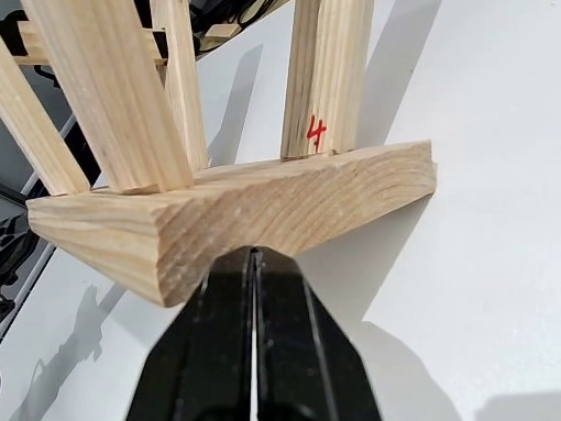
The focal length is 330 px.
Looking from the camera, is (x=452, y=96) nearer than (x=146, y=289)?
No

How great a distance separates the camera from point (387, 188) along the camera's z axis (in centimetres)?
14.6

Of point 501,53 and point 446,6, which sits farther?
point 446,6

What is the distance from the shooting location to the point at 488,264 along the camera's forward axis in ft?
0.44

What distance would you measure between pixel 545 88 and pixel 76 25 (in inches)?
7.22

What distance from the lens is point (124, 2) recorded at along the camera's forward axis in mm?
103

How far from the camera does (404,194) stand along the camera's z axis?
15.3 centimetres

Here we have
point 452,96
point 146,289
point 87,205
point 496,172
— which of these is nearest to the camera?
point 146,289

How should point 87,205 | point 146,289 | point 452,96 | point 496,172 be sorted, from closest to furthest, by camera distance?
1. point 146,289
2. point 87,205
3. point 496,172
4. point 452,96

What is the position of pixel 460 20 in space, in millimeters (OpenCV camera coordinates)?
(104, -110, 212)

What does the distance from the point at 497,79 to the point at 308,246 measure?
131mm

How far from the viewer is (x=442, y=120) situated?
184mm

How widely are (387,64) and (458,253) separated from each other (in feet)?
0.48

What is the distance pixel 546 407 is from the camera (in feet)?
0.34

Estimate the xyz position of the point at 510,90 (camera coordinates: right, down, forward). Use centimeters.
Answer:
(10.6, -5.5, 16.8)

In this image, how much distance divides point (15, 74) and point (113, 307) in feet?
0.81

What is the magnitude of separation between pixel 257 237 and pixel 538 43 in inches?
6.53

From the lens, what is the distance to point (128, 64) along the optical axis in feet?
0.35

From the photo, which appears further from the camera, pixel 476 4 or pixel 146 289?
pixel 476 4

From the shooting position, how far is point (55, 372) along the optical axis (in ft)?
1.17

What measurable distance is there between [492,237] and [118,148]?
145 mm

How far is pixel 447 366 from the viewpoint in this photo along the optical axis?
12.6 centimetres

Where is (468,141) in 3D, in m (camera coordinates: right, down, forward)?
(0.088, -0.032, 0.168)
